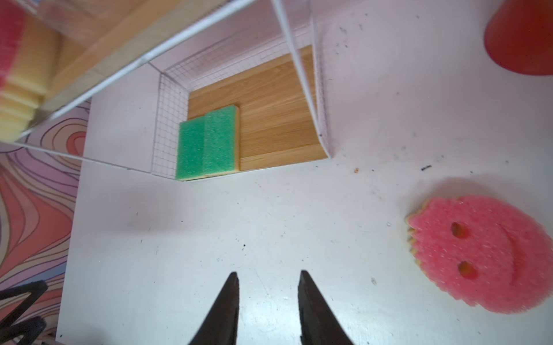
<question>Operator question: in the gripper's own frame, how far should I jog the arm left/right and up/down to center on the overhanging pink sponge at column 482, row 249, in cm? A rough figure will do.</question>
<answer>You'd move 21 cm right and 6 cm down.</answer>
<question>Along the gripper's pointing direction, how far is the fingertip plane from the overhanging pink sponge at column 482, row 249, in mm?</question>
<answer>Around 75 mm to go.</answer>
